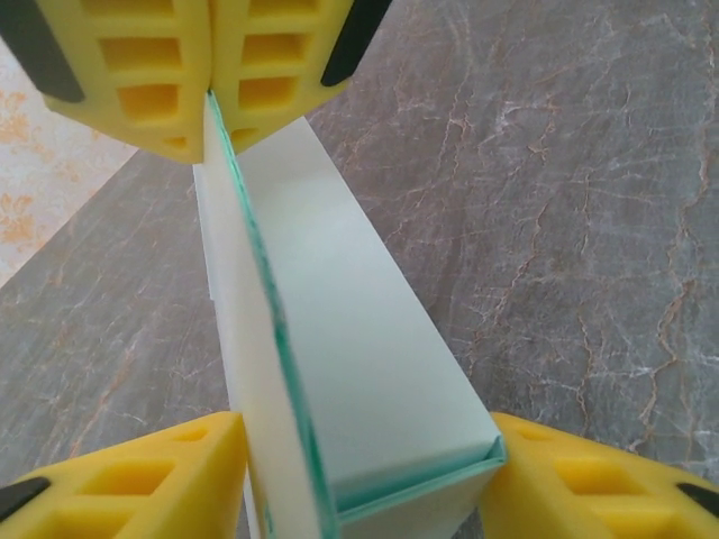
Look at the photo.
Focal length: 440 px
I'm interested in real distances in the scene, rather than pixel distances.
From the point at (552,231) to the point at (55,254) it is 42.1 cm.
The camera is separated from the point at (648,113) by 20.2 cm.
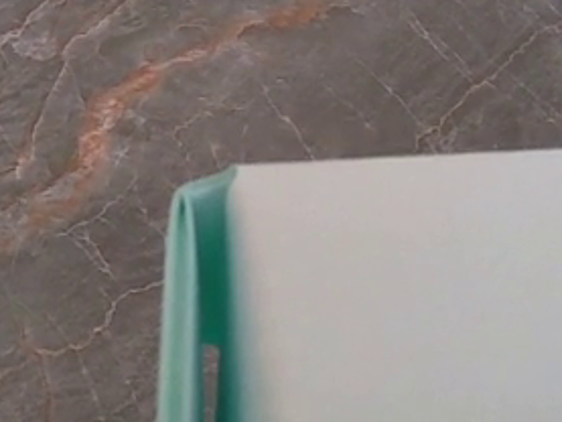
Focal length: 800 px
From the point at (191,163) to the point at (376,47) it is 5.8 cm.
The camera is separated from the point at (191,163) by 19.0 cm.
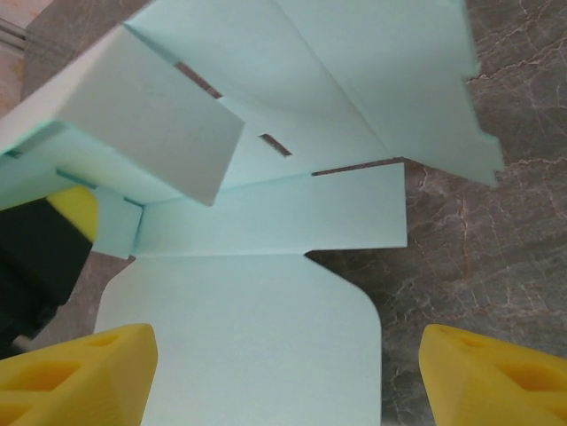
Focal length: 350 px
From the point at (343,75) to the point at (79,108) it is 7.2 cm.
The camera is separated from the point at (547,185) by 16.1 cm.
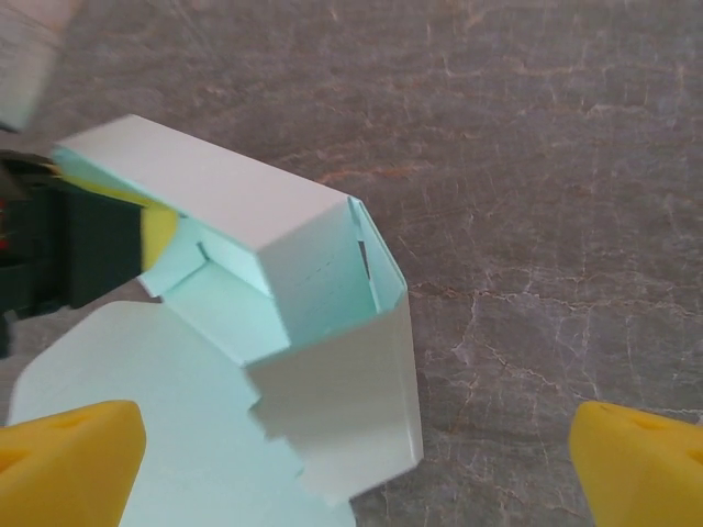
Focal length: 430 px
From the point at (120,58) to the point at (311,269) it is 50.9 cm.
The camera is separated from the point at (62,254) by 19.3 cm.
